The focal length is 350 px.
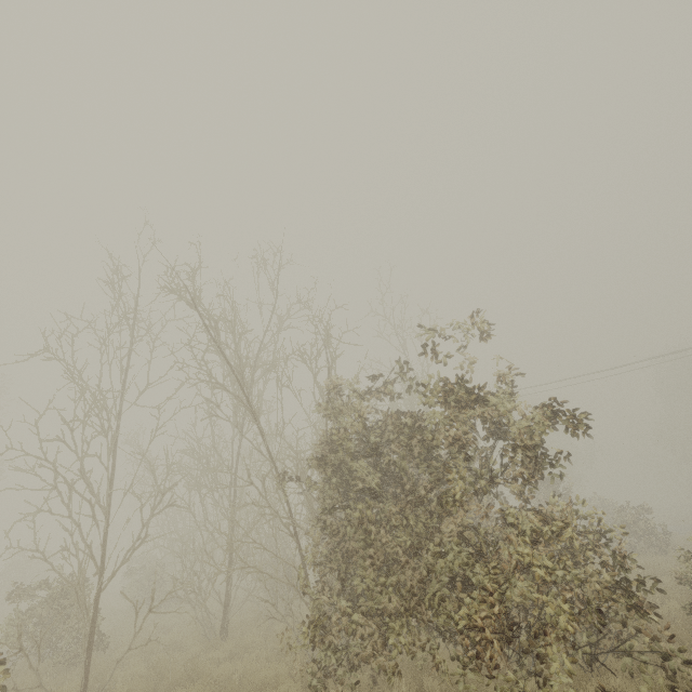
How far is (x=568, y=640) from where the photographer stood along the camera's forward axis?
15.9 ft

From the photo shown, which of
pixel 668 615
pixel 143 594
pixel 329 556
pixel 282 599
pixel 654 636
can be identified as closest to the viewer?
pixel 654 636

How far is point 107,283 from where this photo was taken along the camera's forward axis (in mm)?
9516

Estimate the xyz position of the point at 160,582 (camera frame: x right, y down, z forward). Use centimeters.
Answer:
(-959, 1222, 1789)

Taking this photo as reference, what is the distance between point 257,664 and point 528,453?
862 centimetres

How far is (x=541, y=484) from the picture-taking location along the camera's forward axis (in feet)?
60.9

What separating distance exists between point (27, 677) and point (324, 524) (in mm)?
9366

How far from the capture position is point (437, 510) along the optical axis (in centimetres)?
663

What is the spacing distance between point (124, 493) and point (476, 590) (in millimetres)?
7674

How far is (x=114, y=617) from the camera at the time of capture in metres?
15.6

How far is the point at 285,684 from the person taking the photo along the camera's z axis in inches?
267

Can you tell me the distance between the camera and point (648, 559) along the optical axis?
1561 cm

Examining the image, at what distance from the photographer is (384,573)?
6.27 m

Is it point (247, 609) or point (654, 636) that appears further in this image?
point (247, 609)

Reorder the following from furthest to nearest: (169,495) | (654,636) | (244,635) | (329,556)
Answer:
(169,495) > (244,635) > (329,556) > (654,636)

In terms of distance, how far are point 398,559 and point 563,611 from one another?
302 cm

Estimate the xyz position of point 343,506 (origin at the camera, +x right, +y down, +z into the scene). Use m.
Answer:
(-0.05, 3.11, 6.70)

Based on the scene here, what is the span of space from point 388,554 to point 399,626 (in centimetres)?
125

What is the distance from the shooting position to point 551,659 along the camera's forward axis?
14.8 feet

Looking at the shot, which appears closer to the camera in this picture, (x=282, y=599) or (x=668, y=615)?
(x=282, y=599)

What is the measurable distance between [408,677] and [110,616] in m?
15.9

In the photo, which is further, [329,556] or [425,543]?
[329,556]
